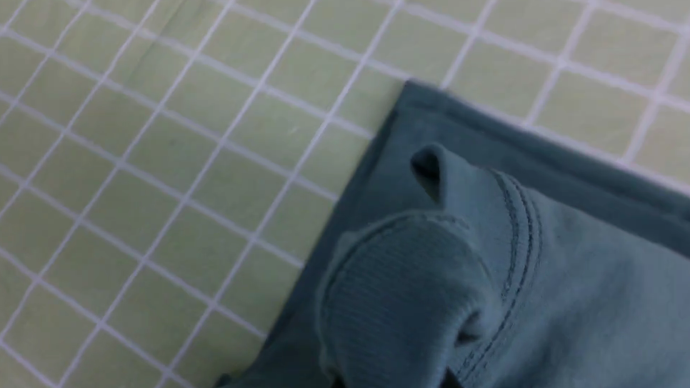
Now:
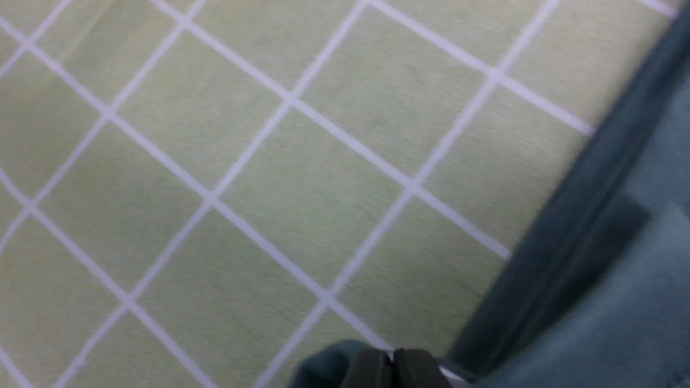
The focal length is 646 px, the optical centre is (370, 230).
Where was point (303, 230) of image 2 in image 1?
[196, 275]
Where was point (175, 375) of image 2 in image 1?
[130, 365]
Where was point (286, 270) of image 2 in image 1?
[188, 298]
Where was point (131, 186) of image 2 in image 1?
[96, 262]
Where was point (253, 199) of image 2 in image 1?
[166, 261]
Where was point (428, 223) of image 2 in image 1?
[261, 263]
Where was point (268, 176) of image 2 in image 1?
[174, 247]
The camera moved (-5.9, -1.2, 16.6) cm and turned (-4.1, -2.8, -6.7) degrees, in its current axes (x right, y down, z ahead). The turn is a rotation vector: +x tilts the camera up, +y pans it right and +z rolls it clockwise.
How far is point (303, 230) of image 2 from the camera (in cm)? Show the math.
Match in image 1: (196, 275)
Lens distortion: small
Without the rotation = (196, 275) rotated by (4.1, 2.8, 6.7) degrees = (228, 210)
Shift in x = 228 - 303 = -75 px
Pixels from centre = 228 - 370 = -142 px
Depth = (focal length * move right - pixels from centre * move ahead) / shift = (646 * (-5.9) - (-142) * 16.6) / (-75) = (-3811.4 - (-2357.2)) / (-75) = -1454.2 / (-75) = 19.4 cm
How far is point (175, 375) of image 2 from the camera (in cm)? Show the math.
Match in image 1: (130, 365)
Lens distortion: small
Without the rotation = (130, 365) rotated by (4.1, 2.8, 6.7) degrees = (157, 289)
Shift in y = 289 - 375 = -86 px
Pixels from centre = 289 - 230 = 59 px
Depth = (focal length * move down - pixels from centre * move ahead) / shift = (646 * (-1.2) - 59 * 16.6) / (-86) = (-775.2 - 979.4) / (-86) = -1754.6 / (-86) = 20.4 cm
